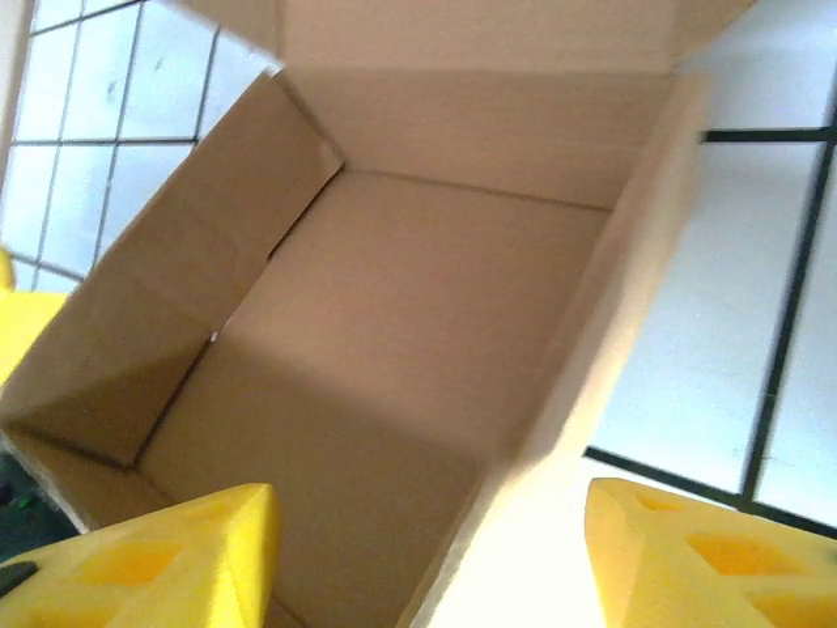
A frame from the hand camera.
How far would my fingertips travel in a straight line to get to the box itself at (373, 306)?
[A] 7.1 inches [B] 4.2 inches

[B] 4.2 inches

